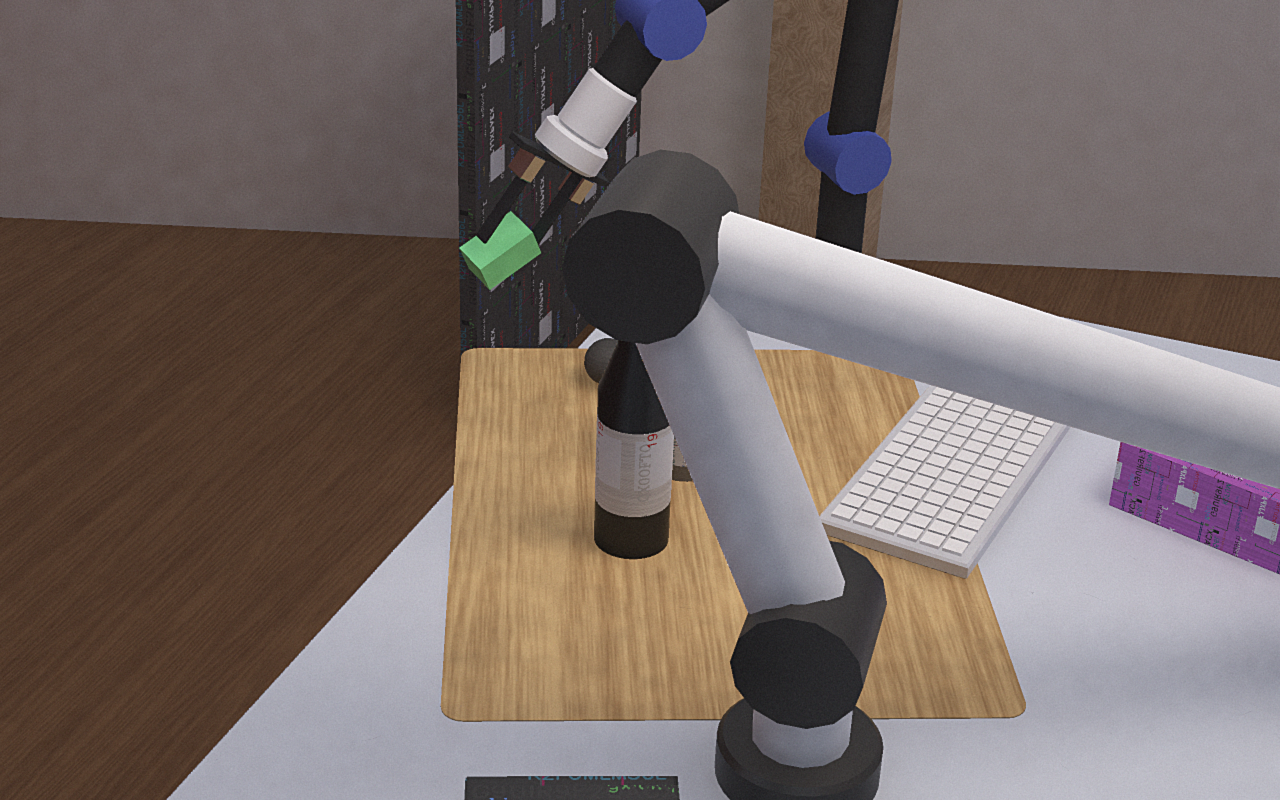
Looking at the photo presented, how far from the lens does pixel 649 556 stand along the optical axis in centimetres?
154.3

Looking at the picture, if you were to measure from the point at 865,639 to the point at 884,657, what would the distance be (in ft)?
0.717

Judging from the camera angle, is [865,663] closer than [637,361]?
Yes

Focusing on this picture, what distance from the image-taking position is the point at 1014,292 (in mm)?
4075

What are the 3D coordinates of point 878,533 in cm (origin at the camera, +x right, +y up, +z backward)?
(19.0, -10.6, -155.8)

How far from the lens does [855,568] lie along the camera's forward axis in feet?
4.159

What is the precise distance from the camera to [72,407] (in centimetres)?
354.4

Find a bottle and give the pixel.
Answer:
(631,460)

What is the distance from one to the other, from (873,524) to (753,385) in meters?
0.421

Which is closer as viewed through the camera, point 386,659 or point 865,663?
point 865,663

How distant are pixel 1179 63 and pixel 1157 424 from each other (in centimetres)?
288.5

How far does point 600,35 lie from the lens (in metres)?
3.606

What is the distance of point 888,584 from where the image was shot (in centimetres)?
152.2

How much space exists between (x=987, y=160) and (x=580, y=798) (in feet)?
9.909

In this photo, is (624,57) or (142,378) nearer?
(624,57)

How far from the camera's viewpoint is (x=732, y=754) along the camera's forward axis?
4.234 ft

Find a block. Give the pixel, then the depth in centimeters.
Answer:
(501,251), 173.1 centimeters

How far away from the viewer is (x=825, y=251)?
3.858ft

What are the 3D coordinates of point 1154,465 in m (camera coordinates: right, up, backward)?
(0.418, -0.053, -1.590)
